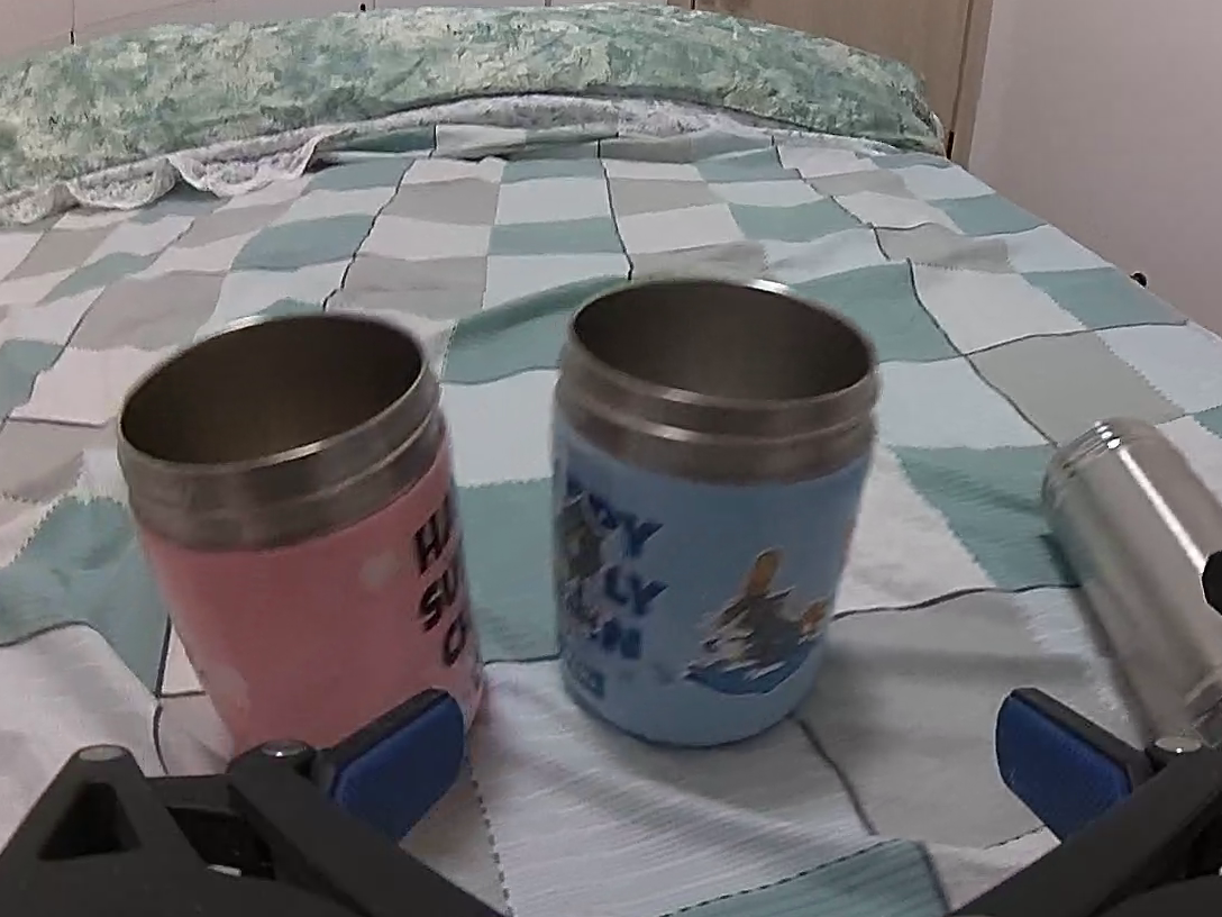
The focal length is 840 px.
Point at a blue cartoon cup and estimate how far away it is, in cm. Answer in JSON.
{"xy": [713, 412], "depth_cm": 17.1}
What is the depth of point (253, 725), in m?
0.173
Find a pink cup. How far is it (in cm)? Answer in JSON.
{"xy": [264, 508], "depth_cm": 14.3}
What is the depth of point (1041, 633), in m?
0.275
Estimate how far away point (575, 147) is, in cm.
83.1
